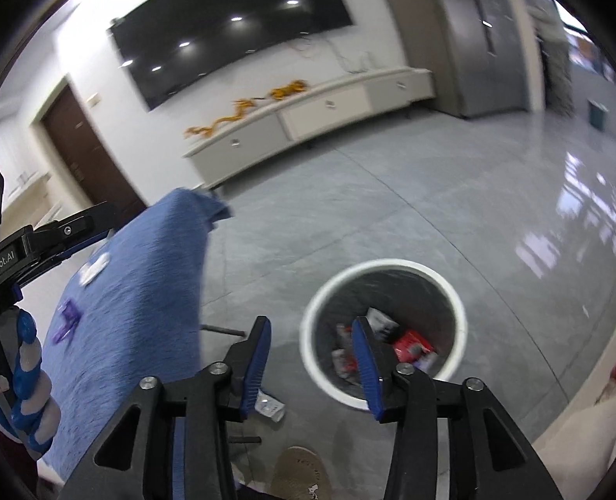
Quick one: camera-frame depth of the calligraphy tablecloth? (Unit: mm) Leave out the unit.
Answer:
not in the image
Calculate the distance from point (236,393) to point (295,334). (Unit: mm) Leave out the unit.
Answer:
619
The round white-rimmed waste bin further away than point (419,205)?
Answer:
nope
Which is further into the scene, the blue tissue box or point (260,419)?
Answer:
not in view
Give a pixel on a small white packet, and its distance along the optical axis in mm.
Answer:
(270,405), 497 millimeters
